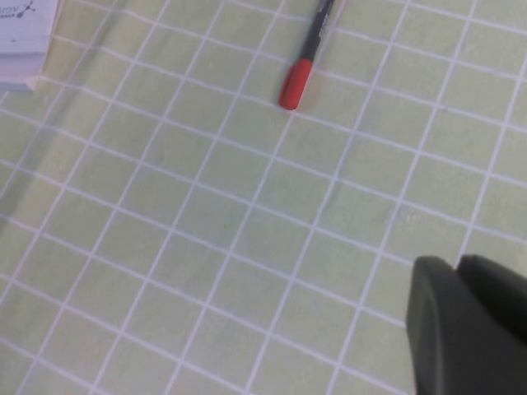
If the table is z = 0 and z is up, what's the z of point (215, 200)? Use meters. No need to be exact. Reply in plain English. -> Relative to the table, the height of point (215, 200) is 0.00 m.
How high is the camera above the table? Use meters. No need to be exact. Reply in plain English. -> The lens's height over the table is 0.34 m.
